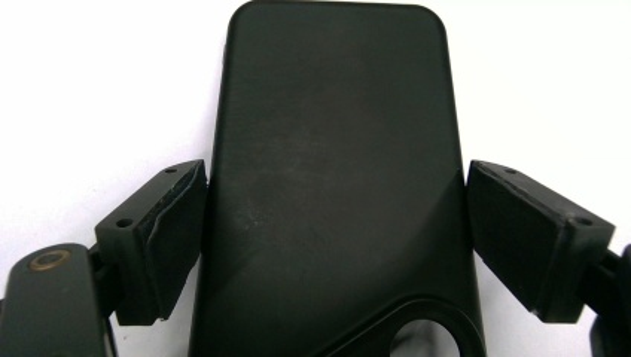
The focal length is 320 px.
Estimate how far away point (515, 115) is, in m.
0.124
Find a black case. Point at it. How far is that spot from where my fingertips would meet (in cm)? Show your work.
Where the fingertips would meet: at (344, 184), depth ≈ 11.2 cm
Black case: at (338, 250), depth ≈ 8.4 cm
Ahead = object depth − fingertip depth = 8.4 − 11.2 = -2.8 cm
Right of the fingertips ≈ -0.4 cm
Down from the fingertips ≈ 1.7 cm
Total distance = √(ahead² + right² + down²) = √((-2.8)² + (-0.4)² + 1.7²) = 3.3 cm
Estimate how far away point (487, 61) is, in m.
0.130
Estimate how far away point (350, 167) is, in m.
0.091
